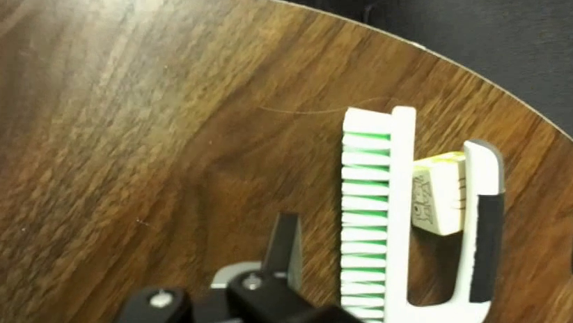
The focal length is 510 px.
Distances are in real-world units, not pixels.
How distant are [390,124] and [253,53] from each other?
0.068 metres

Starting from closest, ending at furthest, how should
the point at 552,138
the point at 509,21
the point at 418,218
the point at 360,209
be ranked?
the point at 360,209
the point at 418,218
the point at 552,138
the point at 509,21

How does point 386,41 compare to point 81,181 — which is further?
point 386,41

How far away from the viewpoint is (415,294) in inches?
9.81

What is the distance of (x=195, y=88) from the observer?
0.221 metres

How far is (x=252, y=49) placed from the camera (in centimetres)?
22.5

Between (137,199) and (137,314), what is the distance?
0.118 metres

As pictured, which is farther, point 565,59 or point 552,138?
point 565,59

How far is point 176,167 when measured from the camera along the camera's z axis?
22.2cm

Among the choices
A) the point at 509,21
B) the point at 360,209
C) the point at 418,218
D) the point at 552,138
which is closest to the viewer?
the point at 360,209

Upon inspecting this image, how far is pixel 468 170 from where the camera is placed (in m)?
0.206

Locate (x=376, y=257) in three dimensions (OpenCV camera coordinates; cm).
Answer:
(3.8, 4.1, 21.3)

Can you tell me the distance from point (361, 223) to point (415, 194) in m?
0.034

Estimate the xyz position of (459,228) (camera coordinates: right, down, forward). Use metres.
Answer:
(0.077, 0.030, 0.220)

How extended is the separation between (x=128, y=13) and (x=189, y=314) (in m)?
0.145

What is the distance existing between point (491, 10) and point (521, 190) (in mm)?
880

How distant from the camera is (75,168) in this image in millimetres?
214

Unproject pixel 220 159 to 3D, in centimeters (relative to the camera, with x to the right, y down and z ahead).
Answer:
(-2.8, -0.1, 22.5)

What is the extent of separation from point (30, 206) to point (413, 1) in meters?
1.006

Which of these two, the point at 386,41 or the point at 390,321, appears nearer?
the point at 390,321

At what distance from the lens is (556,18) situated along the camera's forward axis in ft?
3.425

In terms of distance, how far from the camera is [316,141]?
0.234 m

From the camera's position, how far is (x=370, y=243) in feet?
0.694
